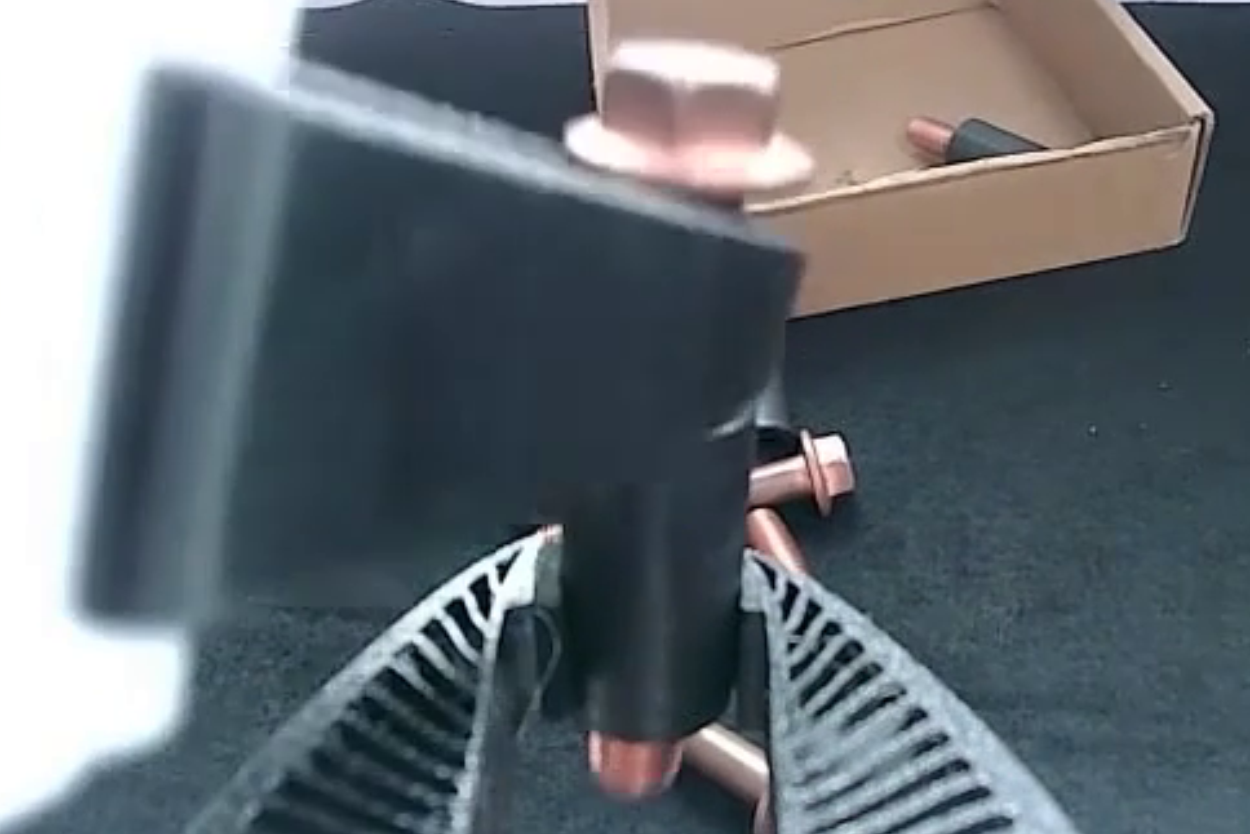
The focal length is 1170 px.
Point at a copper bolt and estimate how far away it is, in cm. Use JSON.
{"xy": [814, 476], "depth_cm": 27.6}
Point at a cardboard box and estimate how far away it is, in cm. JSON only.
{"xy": [951, 14], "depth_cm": 43.5}
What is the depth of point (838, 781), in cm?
9.4
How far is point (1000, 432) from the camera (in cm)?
29.9
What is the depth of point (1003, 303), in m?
0.335
